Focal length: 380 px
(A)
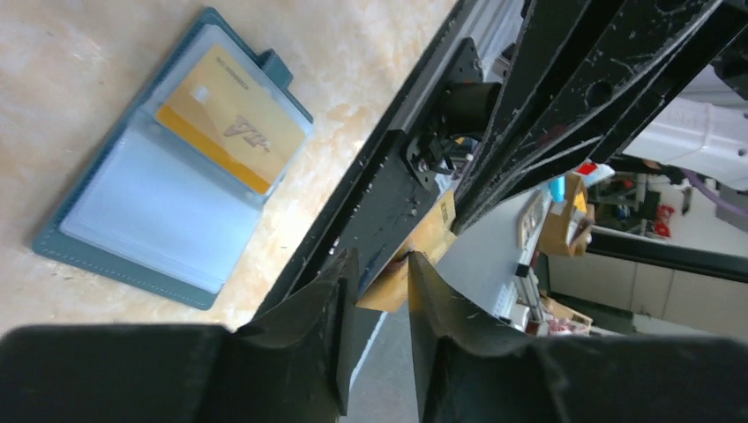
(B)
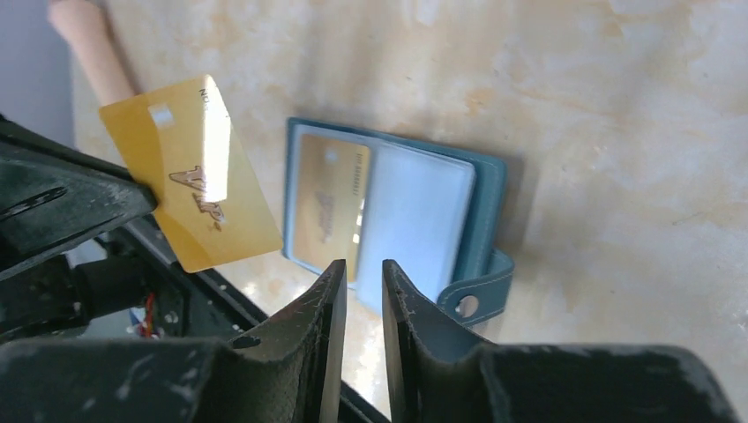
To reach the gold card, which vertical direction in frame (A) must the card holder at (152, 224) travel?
Up.
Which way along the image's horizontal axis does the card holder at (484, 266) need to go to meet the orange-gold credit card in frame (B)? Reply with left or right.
Left.
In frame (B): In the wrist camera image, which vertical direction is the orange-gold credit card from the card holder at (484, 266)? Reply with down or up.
Up.
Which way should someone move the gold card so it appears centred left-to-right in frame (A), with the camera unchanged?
Right.
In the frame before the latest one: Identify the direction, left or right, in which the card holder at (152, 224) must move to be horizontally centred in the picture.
Right.
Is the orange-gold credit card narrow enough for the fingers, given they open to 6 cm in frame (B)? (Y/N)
Y.
